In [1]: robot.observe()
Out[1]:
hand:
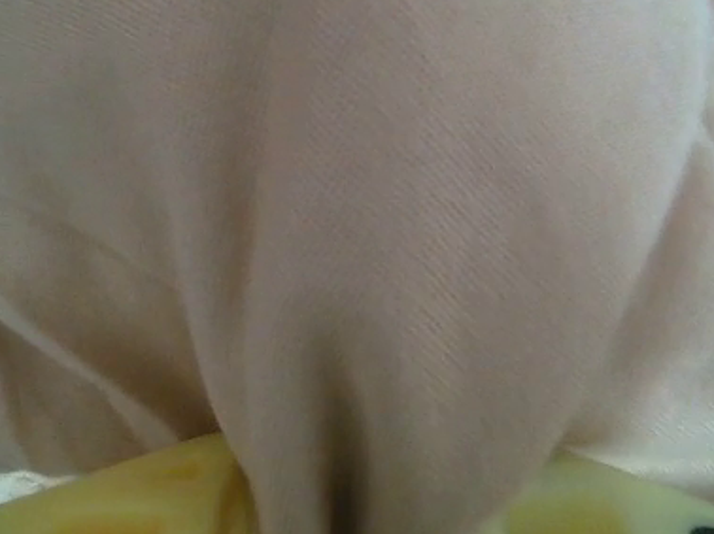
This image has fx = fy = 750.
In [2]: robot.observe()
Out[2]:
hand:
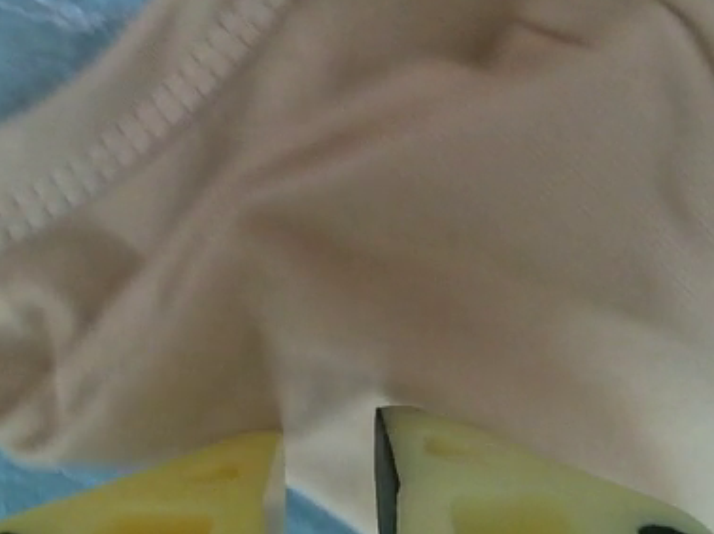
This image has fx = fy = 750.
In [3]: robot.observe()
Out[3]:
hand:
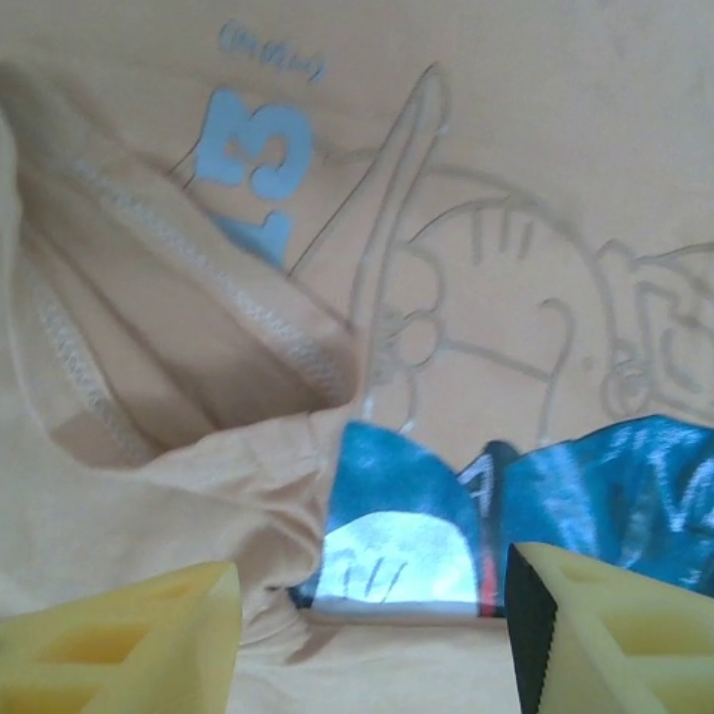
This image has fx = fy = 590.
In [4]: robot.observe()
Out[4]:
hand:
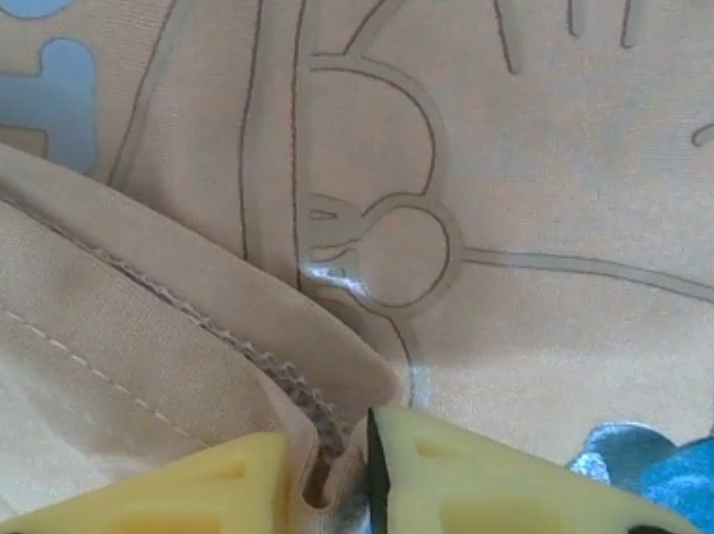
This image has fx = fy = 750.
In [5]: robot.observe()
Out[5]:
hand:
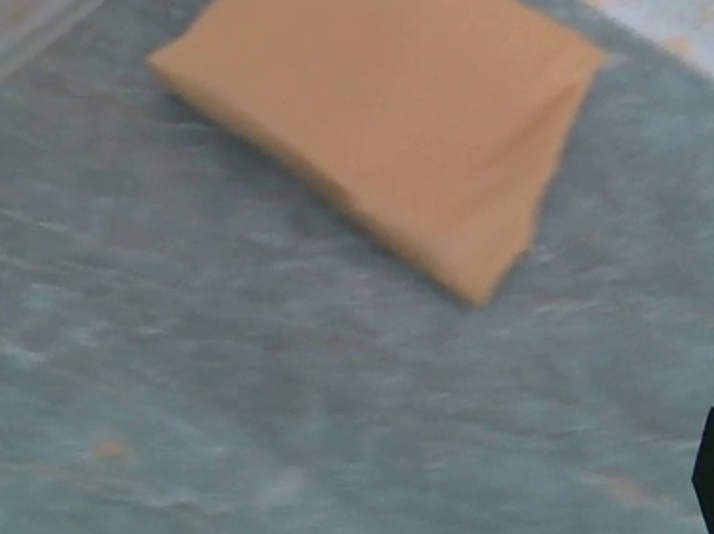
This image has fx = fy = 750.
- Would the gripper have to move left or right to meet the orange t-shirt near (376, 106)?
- right
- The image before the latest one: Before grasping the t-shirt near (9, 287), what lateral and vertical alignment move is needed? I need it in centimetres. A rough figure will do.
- left 4 centimeters, then up 2 centimeters
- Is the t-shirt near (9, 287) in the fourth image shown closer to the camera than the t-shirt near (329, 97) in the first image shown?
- no
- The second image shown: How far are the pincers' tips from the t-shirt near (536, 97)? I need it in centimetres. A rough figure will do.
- 5 centimeters
